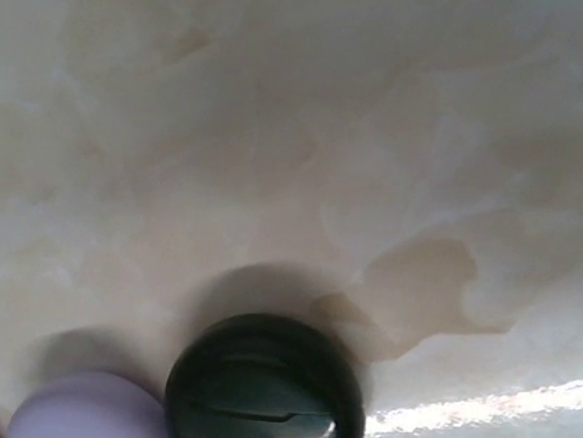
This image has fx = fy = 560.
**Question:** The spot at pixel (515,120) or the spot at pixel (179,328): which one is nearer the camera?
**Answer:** spot at pixel (515,120)

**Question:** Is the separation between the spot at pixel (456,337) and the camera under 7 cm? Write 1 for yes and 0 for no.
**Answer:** 0

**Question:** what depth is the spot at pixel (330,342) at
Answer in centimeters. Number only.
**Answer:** 13.3

